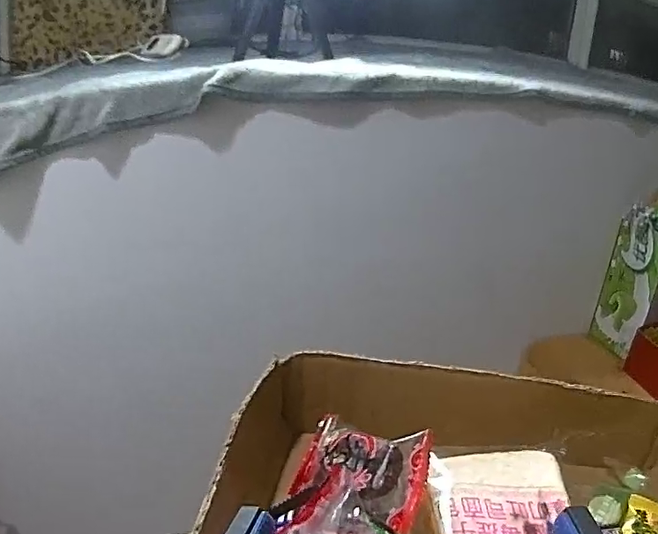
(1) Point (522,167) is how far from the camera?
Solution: 712 millimetres
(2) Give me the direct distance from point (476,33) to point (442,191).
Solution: 925 millimetres
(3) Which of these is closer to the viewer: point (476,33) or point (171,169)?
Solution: point (171,169)
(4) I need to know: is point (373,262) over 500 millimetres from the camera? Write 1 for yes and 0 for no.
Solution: 1
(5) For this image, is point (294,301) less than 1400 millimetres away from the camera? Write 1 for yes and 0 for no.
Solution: 1
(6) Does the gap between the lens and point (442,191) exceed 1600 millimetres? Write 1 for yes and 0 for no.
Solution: 0
